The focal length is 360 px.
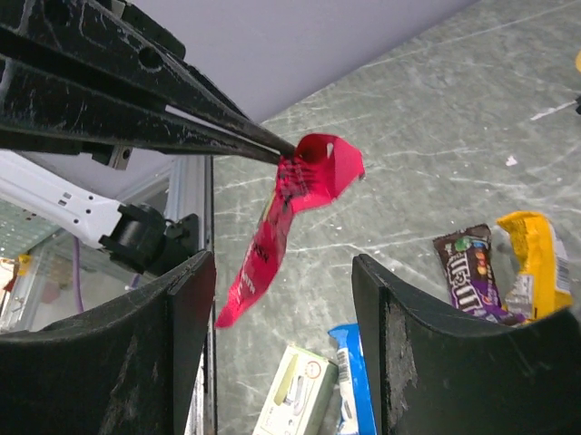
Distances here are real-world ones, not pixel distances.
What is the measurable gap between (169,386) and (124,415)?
17 millimetres

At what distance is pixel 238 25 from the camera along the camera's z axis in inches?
23.24

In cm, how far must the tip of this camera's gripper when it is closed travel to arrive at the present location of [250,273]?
1.8

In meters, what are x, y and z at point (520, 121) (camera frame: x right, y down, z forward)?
(0.276, -0.115, 0.437)

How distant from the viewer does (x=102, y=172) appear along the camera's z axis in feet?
2.550

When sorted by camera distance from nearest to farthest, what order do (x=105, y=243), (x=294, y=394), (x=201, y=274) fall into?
(x=201, y=274) < (x=294, y=394) < (x=105, y=243)

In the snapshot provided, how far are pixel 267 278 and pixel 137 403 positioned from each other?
0.081 metres

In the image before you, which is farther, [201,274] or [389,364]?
[201,274]

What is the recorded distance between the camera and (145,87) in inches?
5.40

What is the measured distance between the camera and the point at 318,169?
15.6 centimetres

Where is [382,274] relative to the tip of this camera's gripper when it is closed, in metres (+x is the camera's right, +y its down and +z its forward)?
(0.030, 0.002, -0.036)

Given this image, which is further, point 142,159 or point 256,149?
point 142,159

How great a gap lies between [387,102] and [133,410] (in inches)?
22.46

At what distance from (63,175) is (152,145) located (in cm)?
74.9

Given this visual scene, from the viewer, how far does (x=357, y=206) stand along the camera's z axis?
49.1 centimetres

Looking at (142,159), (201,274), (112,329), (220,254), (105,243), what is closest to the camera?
(112,329)

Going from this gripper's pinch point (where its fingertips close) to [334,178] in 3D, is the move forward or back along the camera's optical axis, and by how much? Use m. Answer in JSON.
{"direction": "back", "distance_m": 0.020}

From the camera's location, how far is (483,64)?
0.512m

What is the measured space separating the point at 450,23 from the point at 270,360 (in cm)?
59.9

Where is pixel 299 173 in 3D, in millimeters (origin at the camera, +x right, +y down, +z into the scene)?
(1, -18, 155)

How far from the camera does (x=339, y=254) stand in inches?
18.31

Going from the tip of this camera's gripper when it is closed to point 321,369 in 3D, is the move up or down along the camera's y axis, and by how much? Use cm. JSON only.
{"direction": "down", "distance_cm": 14.0}

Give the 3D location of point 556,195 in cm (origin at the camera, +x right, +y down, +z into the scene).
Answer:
(27.5, -2.1, 37.4)

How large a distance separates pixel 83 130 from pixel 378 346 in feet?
0.407

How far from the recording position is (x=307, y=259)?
48.5 centimetres

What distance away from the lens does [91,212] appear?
1.478ft

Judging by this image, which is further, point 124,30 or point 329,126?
point 329,126
